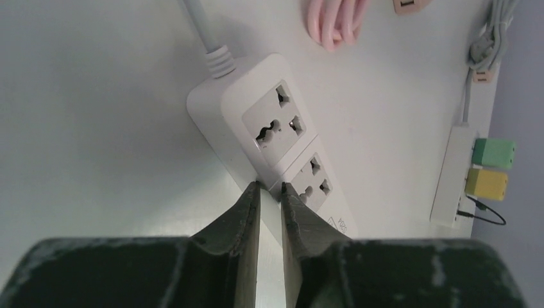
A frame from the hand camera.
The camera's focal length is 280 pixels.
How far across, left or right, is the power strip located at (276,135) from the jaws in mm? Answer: right: 3 mm
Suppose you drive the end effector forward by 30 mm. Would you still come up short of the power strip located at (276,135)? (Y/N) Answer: N
